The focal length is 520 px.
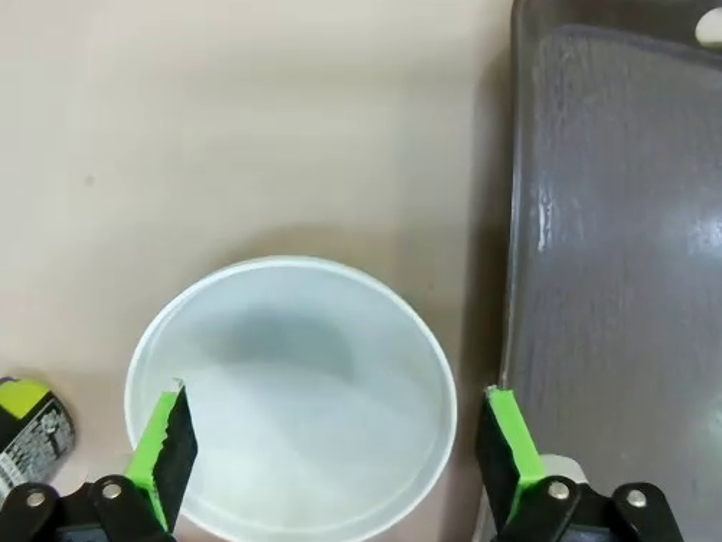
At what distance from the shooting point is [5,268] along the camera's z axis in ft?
0.644

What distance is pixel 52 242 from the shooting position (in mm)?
196

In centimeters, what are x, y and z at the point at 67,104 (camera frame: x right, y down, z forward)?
(-12.1, -6.9, 18.4)

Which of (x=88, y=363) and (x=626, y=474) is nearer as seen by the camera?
(x=88, y=363)

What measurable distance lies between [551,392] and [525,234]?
7.5 centimetres

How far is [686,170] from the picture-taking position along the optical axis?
20.8 cm

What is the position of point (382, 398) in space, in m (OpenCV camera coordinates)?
(0.009, 0.054, 0.215)

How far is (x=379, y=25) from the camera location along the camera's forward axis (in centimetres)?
18.9

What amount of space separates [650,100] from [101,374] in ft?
0.904

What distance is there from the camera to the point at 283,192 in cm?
20.0

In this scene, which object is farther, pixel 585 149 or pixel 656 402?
pixel 656 402

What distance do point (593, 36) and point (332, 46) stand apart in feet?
0.370

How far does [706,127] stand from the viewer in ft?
0.672

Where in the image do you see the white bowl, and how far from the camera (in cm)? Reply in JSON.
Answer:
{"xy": [293, 372], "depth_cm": 21.5}

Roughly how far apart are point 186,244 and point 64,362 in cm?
8.4

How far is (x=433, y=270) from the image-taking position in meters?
0.212

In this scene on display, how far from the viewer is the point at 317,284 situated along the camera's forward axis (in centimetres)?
19.3
